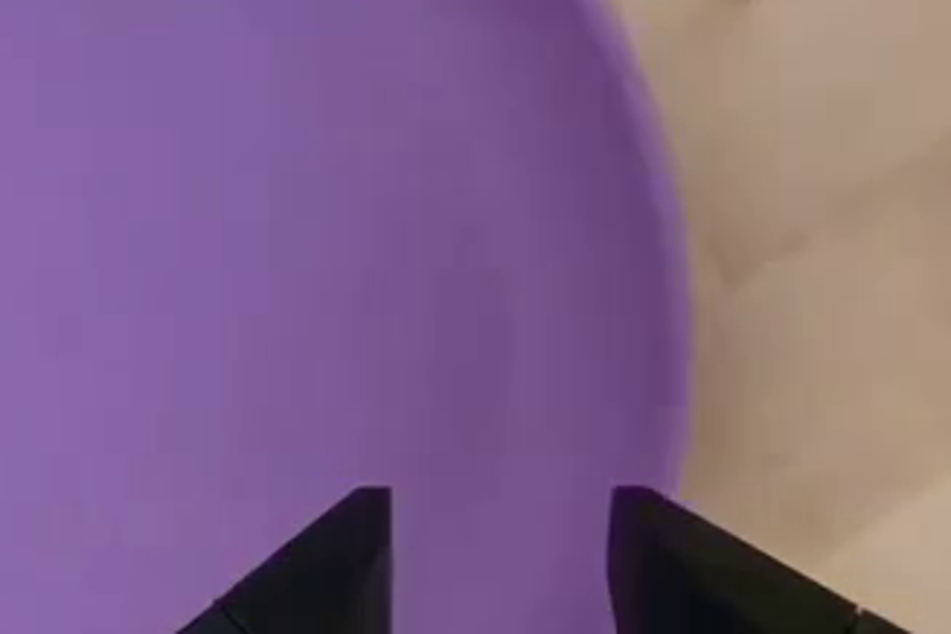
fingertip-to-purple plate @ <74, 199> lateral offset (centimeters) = left: 6
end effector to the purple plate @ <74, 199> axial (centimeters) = 5
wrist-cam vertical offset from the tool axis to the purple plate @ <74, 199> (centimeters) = up: 3
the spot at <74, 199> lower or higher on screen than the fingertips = higher
